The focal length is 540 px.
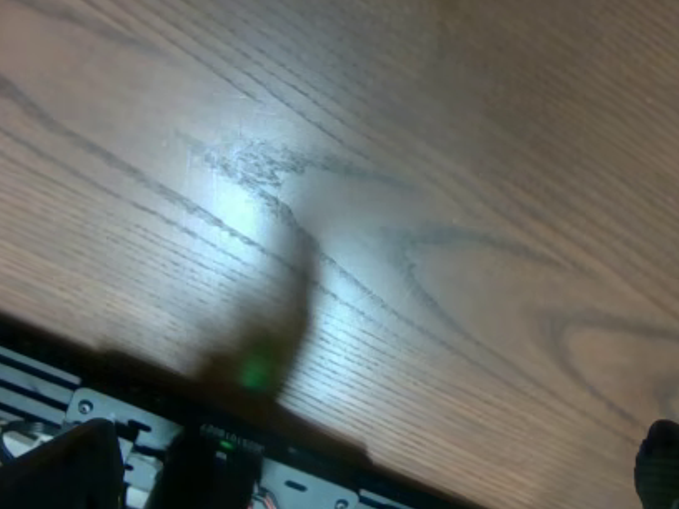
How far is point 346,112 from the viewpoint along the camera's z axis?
0.933 feet

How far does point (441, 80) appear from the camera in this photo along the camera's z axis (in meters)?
0.273

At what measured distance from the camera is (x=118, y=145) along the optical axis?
0.304 metres

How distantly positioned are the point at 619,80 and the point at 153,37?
0.236 meters

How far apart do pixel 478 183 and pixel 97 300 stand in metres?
0.245

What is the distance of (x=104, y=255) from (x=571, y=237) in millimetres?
278

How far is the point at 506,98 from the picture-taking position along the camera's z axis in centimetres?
27.4

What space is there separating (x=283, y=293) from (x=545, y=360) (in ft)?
0.570

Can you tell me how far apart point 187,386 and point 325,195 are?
171mm

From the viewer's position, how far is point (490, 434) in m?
0.374

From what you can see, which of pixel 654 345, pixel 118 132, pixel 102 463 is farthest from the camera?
pixel 654 345

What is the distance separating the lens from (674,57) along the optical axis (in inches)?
10.11

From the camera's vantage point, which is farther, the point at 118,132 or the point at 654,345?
the point at 654,345

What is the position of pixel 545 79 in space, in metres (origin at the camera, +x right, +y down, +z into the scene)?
(0.104, -0.089, 0.268)

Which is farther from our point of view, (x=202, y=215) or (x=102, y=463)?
(x=202, y=215)

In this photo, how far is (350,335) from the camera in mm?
346

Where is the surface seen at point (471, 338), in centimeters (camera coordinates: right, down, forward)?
(8.5, 5.4, 34.0)

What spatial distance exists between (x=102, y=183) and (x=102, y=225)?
1.03 inches

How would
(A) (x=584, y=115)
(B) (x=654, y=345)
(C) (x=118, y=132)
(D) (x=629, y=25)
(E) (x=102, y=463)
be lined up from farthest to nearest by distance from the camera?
1. (B) (x=654, y=345)
2. (C) (x=118, y=132)
3. (A) (x=584, y=115)
4. (D) (x=629, y=25)
5. (E) (x=102, y=463)

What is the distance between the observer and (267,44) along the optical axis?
27.4 centimetres

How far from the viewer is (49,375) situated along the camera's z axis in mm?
353

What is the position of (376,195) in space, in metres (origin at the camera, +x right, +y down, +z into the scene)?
(0.021, -0.033, 0.303)

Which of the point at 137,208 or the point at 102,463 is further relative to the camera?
the point at 137,208
